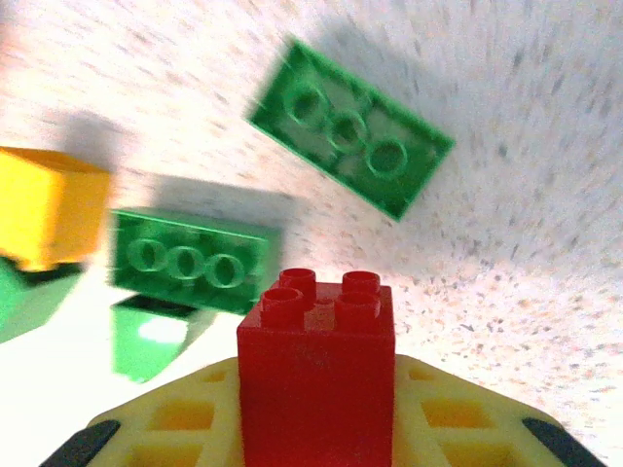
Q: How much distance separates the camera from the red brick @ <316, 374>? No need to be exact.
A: 7 cm.
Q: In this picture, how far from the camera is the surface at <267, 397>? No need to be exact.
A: 7 cm.
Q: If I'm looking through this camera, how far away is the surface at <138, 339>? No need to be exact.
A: 14 cm.
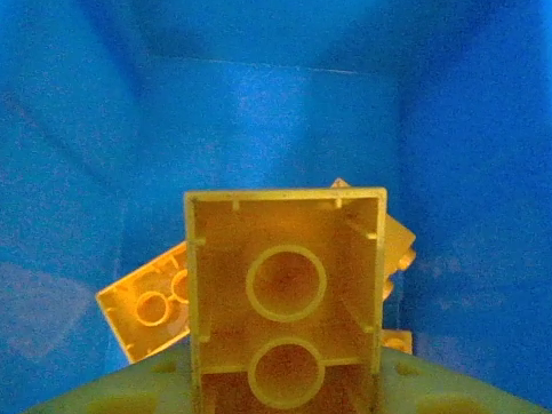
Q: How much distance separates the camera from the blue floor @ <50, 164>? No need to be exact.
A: 13 cm.
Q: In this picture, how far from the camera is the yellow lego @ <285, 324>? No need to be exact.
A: 8 cm.
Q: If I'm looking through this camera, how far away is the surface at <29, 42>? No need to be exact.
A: 12 cm.
